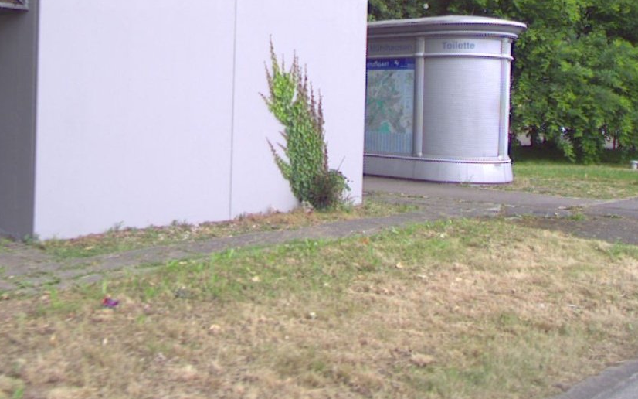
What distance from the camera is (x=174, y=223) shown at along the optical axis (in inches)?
327

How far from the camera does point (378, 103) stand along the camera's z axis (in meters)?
15.1

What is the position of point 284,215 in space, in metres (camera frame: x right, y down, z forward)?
(-0.43, 0.18, 9.43)

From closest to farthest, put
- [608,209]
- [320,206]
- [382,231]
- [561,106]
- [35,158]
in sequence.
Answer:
[35,158]
[382,231]
[320,206]
[608,209]
[561,106]

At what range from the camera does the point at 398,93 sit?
1479cm

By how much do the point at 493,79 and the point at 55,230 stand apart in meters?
9.15

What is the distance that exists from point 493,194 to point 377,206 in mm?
2591

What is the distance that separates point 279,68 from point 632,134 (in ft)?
43.4

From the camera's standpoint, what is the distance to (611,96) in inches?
765

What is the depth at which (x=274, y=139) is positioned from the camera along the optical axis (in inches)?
378

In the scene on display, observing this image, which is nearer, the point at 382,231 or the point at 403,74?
the point at 382,231

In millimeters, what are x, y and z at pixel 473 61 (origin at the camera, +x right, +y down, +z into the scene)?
(2706, -2371, 13996)

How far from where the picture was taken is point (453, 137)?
14164mm

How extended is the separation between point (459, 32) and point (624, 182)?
3.89 m

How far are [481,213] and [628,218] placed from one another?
1.71 m

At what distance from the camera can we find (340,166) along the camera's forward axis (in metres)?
10.7

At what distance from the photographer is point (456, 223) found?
29.4 ft

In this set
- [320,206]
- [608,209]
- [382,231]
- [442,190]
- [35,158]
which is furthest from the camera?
[442,190]

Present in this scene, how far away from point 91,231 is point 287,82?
332cm

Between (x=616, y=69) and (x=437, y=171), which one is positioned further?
(x=616, y=69)

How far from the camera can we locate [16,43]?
7242 millimetres

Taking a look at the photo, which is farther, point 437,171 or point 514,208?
point 437,171

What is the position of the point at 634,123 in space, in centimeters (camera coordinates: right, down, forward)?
(746, -182, 1964)
